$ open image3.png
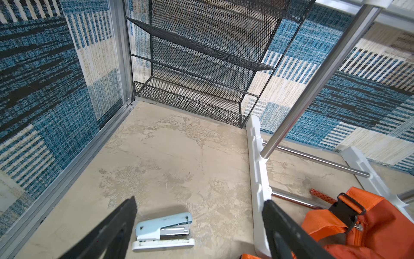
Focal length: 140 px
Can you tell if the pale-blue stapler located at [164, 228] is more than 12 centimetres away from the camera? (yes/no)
yes
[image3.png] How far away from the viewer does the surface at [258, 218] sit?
That's 30.9 centimetres.
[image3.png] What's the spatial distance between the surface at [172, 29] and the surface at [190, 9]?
Around 7.1 centimetres.
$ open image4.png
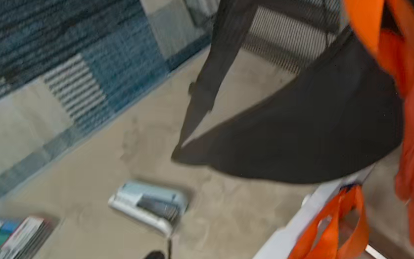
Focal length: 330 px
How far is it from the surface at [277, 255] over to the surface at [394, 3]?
About 28.8 centimetres.
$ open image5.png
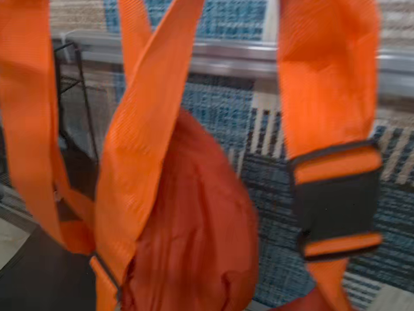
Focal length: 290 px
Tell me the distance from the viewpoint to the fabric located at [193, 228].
It's 22.9 centimetres away.
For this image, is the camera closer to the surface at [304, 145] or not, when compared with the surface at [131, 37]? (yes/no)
yes
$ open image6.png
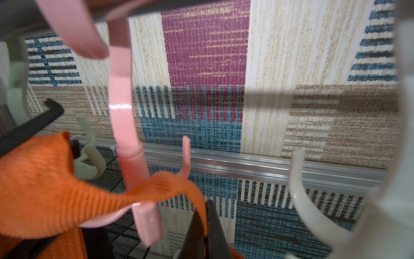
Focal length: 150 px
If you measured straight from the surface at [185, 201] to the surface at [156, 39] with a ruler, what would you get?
~36.3 centimetres
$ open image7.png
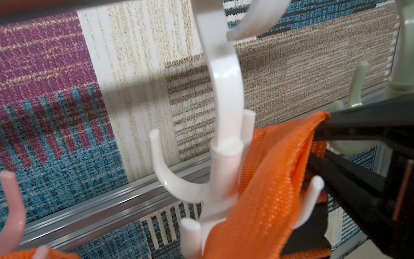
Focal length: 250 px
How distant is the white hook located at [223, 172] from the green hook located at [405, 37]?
Roughly 11.4 centimetres.
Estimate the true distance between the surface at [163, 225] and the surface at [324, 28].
Roughly 37.1 centimetres in a straight line.
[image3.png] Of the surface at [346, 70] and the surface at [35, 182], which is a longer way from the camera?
The farther one is the surface at [346, 70].
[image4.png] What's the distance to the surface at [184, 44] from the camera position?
The depth is 81.6 centimetres.
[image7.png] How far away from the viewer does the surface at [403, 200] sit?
Somewhere near 11.2 centimetres.
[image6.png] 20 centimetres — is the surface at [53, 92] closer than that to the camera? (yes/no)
no
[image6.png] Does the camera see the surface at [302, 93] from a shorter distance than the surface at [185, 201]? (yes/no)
yes
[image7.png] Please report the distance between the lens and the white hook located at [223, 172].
Maybe 11.0 centimetres.
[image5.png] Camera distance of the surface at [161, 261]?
Maybe 23.1 centimetres.
